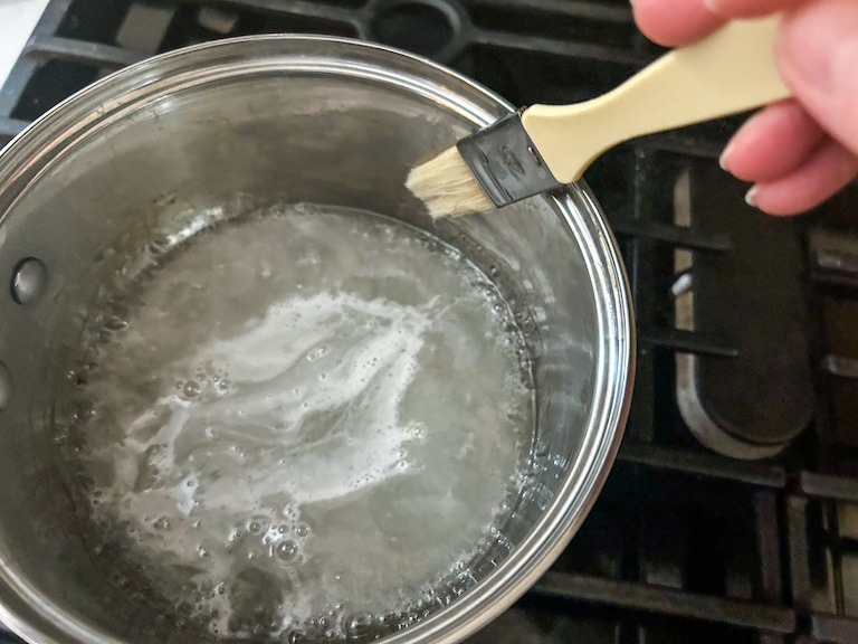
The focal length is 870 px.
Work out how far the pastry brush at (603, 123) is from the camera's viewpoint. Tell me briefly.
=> Along the camera's viewing axis, the pastry brush at (603, 123) is 29.6 centimeters out.
